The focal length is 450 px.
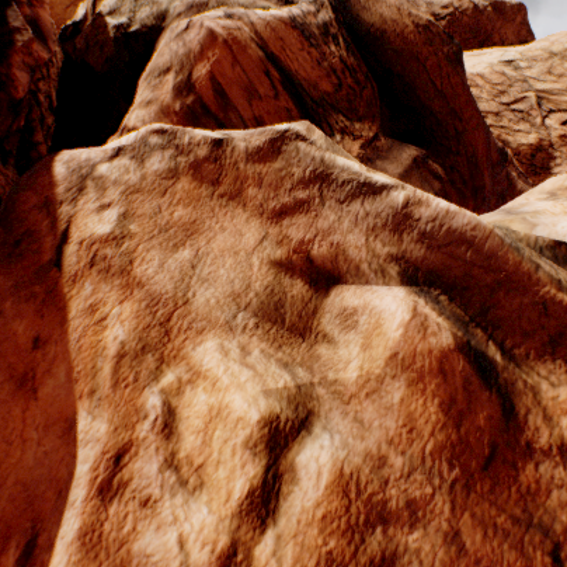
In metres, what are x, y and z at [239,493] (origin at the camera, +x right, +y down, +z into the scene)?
(-0.34, 1.76, 4.02)

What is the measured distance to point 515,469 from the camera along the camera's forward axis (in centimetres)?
352

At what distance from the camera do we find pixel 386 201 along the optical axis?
456 cm

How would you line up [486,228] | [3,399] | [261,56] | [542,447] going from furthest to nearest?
1. [261,56]
2. [3,399]
3. [486,228]
4. [542,447]

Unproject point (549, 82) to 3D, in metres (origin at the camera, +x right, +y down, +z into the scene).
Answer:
(23.42, -17.74, 35.86)

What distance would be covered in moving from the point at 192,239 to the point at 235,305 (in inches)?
39.4

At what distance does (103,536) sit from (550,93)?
43.4m

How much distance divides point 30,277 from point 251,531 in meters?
3.59

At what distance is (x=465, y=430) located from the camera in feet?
12.0

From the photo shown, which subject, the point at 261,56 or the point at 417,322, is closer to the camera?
the point at 417,322

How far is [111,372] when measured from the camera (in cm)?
473

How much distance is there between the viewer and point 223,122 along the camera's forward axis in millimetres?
8401

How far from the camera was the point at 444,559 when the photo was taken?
11.4 ft

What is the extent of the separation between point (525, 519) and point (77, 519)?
3766 mm

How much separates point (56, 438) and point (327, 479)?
2713 mm

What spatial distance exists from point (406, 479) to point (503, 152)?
14.9 meters

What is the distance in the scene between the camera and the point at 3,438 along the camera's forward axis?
190 inches

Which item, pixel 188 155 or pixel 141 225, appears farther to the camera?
pixel 188 155

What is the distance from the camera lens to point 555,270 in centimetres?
388

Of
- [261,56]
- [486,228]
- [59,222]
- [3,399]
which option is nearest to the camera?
[486,228]

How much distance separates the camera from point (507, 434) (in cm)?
360

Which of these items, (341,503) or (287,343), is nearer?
(341,503)

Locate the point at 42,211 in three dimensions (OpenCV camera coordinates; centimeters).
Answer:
(-278, -88, 560)
